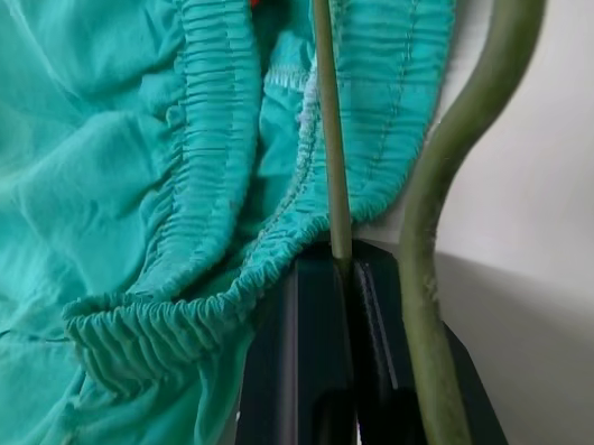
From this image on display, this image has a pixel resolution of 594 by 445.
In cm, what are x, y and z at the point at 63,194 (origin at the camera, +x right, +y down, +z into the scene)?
(-6.6, -0.8, 12.5)

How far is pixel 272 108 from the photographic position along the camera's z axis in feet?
0.339

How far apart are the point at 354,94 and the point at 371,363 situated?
0.175 ft

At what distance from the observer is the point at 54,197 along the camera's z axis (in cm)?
12.6

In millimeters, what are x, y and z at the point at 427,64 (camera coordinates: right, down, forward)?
(28, -33, 93)

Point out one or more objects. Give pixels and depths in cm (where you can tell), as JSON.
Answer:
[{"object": "gathered waistband", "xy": [202, 112], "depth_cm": 10.0}, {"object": "hanger", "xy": [327, 112]}]

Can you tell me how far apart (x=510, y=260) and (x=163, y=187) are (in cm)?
8.4

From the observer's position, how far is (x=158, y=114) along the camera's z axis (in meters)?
0.117

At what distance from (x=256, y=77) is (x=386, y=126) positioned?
0.120ft

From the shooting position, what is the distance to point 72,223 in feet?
0.400

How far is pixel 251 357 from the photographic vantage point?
0.062m

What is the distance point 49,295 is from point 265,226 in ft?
0.232

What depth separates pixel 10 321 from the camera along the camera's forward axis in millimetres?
130

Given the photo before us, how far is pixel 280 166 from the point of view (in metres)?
0.103

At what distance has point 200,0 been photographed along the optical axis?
10.1 centimetres
